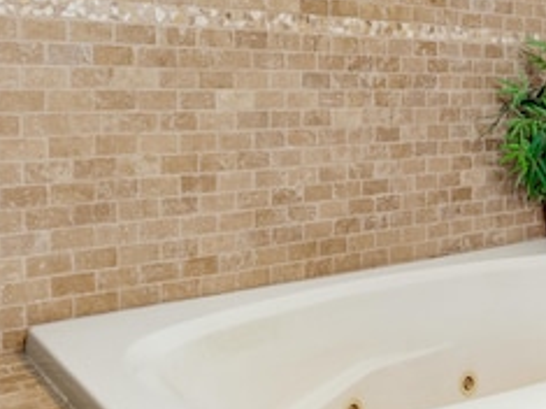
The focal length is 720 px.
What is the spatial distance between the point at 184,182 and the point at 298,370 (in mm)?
697

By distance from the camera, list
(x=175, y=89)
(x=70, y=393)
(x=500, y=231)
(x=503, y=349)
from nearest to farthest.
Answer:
(x=70, y=393) → (x=175, y=89) → (x=503, y=349) → (x=500, y=231)

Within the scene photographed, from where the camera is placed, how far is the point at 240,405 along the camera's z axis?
2.13m

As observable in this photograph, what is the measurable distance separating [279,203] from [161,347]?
764 mm

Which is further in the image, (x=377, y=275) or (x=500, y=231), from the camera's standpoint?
(x=500, y=231)

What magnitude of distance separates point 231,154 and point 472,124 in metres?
1.19

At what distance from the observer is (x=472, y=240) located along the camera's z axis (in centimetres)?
314

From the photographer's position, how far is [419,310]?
2.63m

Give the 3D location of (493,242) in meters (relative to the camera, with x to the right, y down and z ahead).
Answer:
(0.98, 0.16, 3.21)

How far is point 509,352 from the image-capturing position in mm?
2737

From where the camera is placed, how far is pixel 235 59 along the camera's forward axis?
2.42m

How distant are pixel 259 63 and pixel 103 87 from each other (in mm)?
555

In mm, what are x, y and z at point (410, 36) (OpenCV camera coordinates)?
(551, -678, 2823)

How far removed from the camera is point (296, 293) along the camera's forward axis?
2.41 meters

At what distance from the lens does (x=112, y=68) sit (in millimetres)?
2201

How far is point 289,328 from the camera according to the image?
7.68 ft

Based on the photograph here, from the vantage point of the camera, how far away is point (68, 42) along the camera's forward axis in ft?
6.97

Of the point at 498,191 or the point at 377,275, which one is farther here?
the point at 498,191

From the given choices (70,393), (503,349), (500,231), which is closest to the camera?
(70,393)

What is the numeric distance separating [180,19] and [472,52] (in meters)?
1.37

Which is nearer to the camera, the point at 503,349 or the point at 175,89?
the point at 175,89

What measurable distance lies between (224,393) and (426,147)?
1365 mm

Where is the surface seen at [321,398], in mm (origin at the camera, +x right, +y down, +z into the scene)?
(156, 596, 2332)
